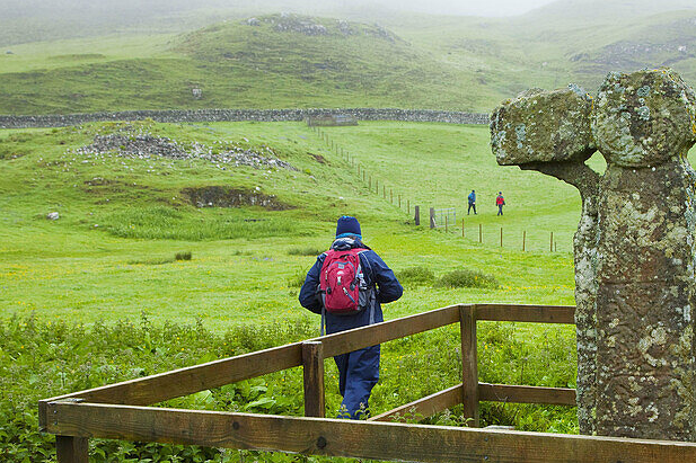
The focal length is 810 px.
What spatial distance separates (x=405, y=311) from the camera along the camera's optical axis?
63.9 feet

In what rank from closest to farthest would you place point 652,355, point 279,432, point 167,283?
point 279,432 → point 652,355 → point 167,283

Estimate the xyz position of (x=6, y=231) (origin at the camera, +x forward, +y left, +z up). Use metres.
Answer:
(46.26, 18.52, -0.07)

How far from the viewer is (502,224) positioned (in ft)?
155

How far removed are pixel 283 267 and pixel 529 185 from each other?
3865cm

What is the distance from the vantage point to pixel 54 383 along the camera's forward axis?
891 centimetres

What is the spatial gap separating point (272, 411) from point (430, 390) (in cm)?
239

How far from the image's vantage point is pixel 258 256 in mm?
36869

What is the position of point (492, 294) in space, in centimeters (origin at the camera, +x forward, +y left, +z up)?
(2277, -414, -181)

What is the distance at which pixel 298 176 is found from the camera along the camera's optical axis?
214ft

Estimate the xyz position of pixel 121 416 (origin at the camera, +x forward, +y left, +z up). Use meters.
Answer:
(4.54, 1.24, -1.02)

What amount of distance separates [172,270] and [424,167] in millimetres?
44918

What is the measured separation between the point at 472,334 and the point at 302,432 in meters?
4.96

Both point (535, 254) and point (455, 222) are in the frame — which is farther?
point (455, 222)

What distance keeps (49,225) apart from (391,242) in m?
20.9

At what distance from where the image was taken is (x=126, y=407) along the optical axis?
455 cm

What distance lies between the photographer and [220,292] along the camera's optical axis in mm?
25734

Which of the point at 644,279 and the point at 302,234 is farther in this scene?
the point at 302,234

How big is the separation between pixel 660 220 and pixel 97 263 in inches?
1316

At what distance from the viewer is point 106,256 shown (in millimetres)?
39735

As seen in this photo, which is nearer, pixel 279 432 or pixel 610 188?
pixel 279 432

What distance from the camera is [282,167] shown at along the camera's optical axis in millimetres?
67217

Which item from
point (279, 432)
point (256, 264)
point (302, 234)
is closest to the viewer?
point (279, 432)
